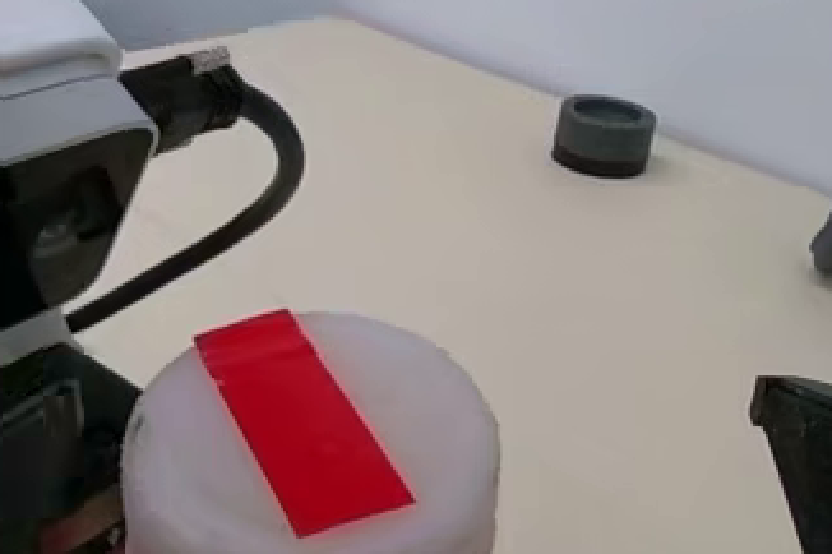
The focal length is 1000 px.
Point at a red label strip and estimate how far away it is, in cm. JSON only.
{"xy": [333, 478], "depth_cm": 9.8}
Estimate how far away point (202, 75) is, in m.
0.159
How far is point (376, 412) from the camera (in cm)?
10.4
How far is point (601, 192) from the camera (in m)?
0.631
